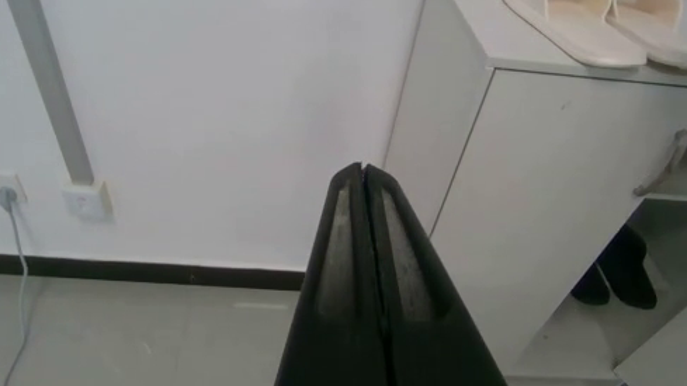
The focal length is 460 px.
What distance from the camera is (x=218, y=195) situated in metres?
0.984

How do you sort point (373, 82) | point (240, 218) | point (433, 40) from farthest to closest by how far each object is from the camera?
point (240, 218) → point (373, 82) → point (433, 40)

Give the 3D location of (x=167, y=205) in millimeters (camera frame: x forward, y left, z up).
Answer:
(992, 386, -27)

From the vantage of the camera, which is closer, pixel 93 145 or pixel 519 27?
pixel 519 27

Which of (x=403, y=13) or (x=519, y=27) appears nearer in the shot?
(x=519, y=27)

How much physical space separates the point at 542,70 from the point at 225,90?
0.540m

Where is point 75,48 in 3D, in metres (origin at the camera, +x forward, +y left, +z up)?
(0.753, 0.451, 0.243)

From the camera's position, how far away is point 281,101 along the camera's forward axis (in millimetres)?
846

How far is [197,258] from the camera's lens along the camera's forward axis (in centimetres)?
111.4

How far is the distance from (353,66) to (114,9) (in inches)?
15.68

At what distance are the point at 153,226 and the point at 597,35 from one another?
0.914 meters

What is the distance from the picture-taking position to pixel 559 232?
67.4 cm

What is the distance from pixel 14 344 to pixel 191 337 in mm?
387

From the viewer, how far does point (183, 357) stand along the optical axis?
1.043 metres

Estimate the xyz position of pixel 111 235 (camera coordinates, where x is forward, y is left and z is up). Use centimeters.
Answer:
(103.8, 53.7, -9.7)

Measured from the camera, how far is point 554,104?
520mm

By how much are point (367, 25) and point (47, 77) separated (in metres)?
0.551

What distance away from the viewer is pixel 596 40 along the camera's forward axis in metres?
0.508

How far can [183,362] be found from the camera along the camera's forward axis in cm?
103.4

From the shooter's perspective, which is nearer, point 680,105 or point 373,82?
point 680,105

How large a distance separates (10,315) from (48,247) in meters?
0.178

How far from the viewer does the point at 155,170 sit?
92.6 centimetres

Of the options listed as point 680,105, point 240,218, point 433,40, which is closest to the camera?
point 680,105
